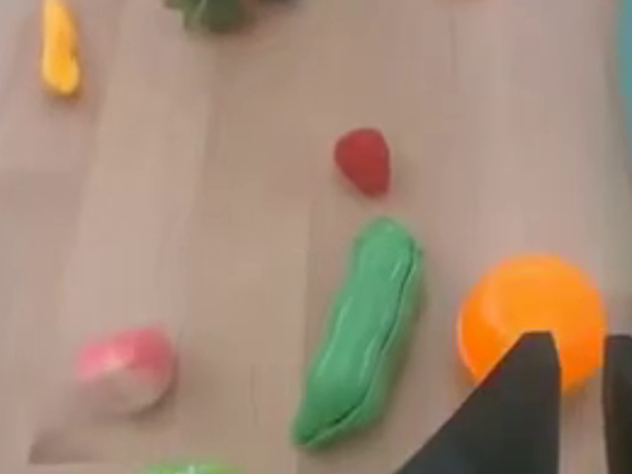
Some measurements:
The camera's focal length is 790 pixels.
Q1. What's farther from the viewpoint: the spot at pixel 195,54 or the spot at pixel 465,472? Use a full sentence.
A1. Looking at the spot at pixel 195,54 and the spot at pixel 465,472, the one further back is the spot at pixel 195,54.

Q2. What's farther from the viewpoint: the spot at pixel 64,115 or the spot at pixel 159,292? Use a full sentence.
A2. Looking at the spot at pixel 64,115 and the spot at pixel 159,292, the one further back is the spot at pixel 64,115.

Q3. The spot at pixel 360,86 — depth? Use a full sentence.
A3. The range from the camera to the spot at pixel 360,86 is 38 cm.

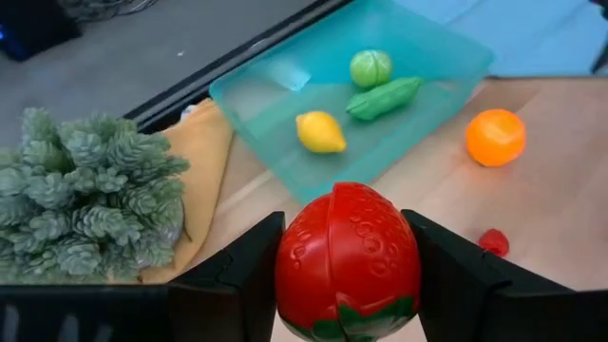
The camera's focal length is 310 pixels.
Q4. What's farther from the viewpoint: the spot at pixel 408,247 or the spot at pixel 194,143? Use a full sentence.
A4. Looking at the spot at pixel 408,247 and the spot at pixel 194,143, the one further back is the spot at pixel 194,143.

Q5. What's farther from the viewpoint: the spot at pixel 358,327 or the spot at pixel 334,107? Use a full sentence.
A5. Looking at the spot at pixel 358,327 and the spot at pixel 334,107, the one further back is the spot at pixel 334,107.

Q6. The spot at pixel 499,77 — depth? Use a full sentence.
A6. The range from the camera to the spot at pixel 499,77 is 39 cm.

